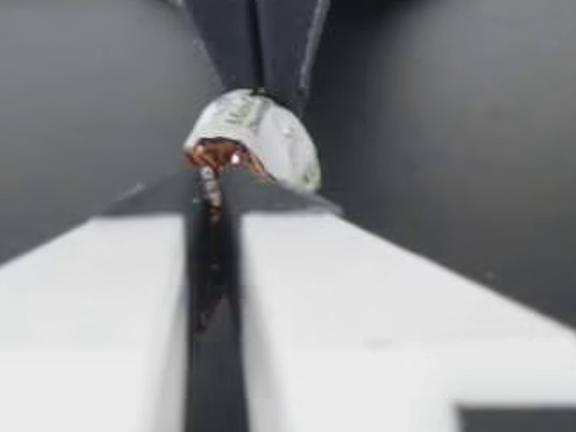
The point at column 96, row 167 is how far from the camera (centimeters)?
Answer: It's about 47.2 cm away.
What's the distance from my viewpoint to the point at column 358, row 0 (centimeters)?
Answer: It's roughly 55.1 cm from the lens.
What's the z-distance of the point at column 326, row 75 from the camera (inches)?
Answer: Somewhere near 20.1 in.
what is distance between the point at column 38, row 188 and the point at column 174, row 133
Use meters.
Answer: Approximately 0.063 m.
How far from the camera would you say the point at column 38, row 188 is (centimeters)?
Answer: Around 46.5 cm.
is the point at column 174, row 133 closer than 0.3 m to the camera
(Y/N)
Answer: N
